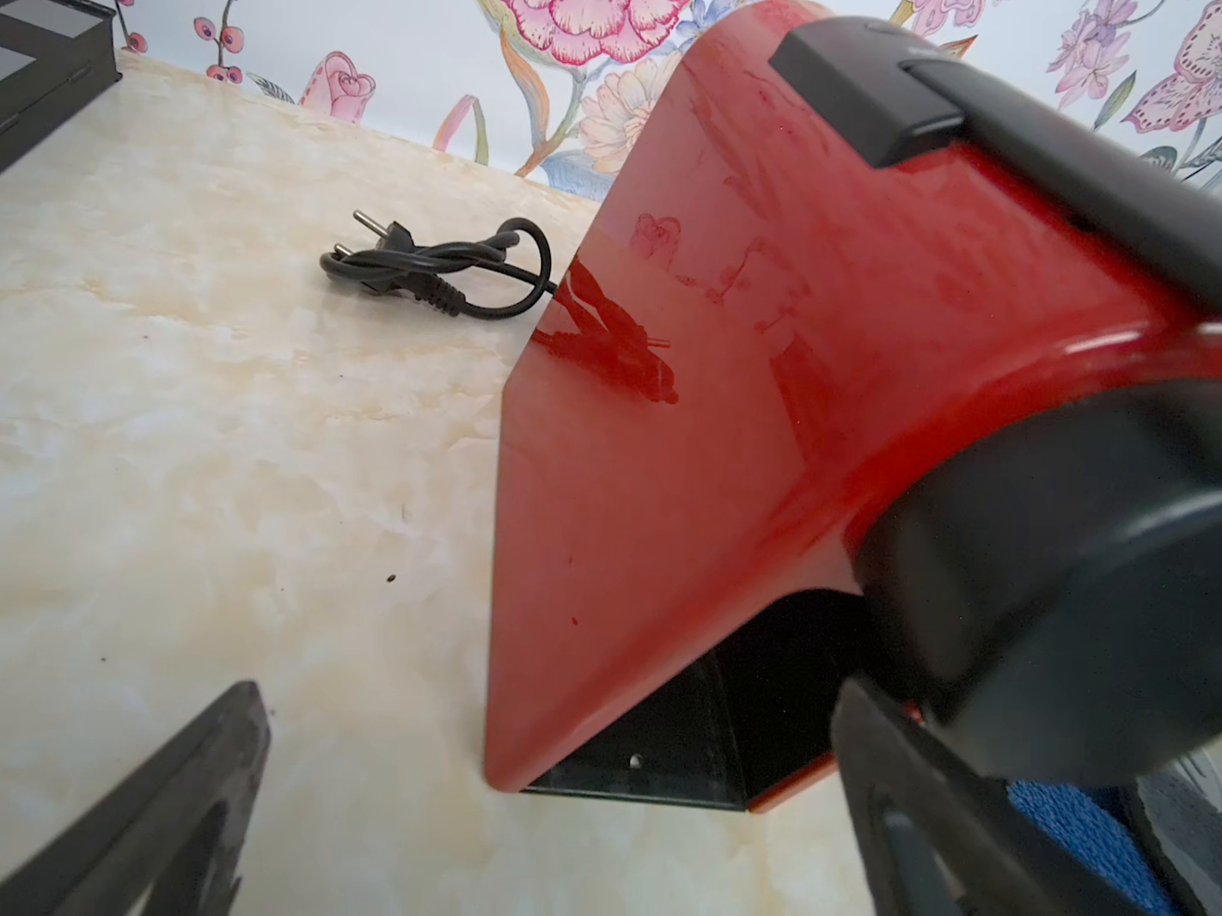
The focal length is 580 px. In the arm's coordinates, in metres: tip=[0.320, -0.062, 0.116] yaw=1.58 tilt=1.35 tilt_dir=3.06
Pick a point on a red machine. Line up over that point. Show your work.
Red machine: at (891, 366)
Where the gripper would land: (415, 876)
Gap right in the picture ≈ 0.035 m
Gap up in the picture ≈ 0.032 m
Picture right, in the arm's axes = (cos(yaw), sin(yaw)) = (cos(1.58), sin(1.58)) = (-0.009, 1.000)
Picture up, in the arm's axes = (-sin(yaw), cos(yaw)) = (-1.000, -0.009)
Move = gap right × picture right + gap up × picture up = 0.035 × (-0.009, 1.000) + 0.032 × (-1.000, -0.009) = (-0.032, 0.035) m
New position = tip + move = (0.320, -0.062) + (-0.032, 0.035) = (0.288, -0.027) m
Length of the move = √((-0.032)² + 0.035²) = 0.047 m
Lined up before moving (within 0.02 m)? 0.047 ≥ 0.02, so no
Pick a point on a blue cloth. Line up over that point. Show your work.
Blue cloth: at (1057, 806)
Where the gripper would land: (415, 876)
Gap right in the picture ≈ 0.259 m
Gap up in the picture ≈ 0.037 m
Picture right, in the arm's axes = (cos(yaw), sin(yaw)) = (cos(1.58), sin(1.58)) = (-0.009, 1.000)
Picture up, in the arm's axes = (-sin(yaw), cos(yaw)) = (-1.000, -0.009)
Move = gap right × picture right + gap up × picture up = 0.259 × (-0.009, 1.000) + 0.037 × (-1.000, -0.009) = (-0.039, 0.259) m
New position = tip + move = (0.320, -0.062) + (-0.039, 0.259) = (0.281, 0.197) m
Length of the move = √((-0.039)² + 0.259²) = 0.262 m
Lined up before moving (within 0.02 m)? 0.262 ≥ 0.02, so no
